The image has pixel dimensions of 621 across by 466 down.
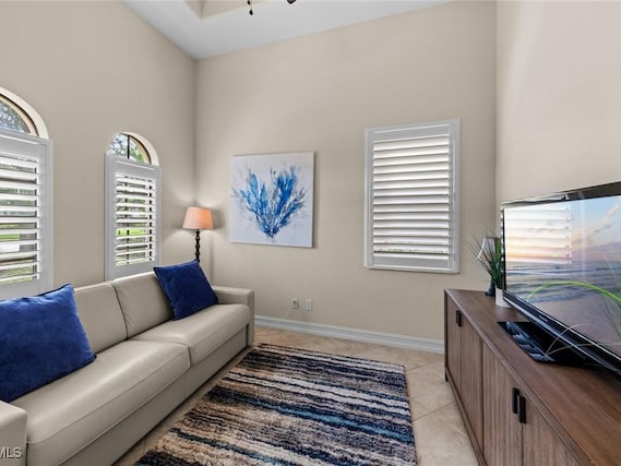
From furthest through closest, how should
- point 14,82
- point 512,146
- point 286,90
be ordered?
point 286,90 → point 512,146 → point 14,82

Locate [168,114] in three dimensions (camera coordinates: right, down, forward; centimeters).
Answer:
(-164, -137, 344)

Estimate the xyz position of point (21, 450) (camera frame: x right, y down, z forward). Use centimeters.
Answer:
(-112, 84, 113)

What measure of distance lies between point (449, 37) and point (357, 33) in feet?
2.99

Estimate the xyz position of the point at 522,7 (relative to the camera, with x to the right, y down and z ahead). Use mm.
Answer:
(1515, -1623, 2274)

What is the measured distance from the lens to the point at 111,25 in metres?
2.71

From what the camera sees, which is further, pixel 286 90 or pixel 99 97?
pixel 286 90

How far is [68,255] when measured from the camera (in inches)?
93.2

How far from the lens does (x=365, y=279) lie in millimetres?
3298

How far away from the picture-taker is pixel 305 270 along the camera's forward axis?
351cm

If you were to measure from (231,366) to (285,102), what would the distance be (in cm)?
286

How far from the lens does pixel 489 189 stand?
2936mm

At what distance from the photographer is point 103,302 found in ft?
7.18

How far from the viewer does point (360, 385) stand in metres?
2.42

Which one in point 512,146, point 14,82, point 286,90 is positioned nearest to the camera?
point 14,82

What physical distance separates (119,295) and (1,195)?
1.00 metres

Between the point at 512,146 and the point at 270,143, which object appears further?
the point at 270,143

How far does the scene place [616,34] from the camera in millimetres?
1365

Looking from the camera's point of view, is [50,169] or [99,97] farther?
[99,97]

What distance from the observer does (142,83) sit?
307 cm

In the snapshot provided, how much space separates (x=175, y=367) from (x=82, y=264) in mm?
1323

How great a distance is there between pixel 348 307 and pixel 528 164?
205 cm

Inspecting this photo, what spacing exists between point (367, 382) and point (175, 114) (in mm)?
3489
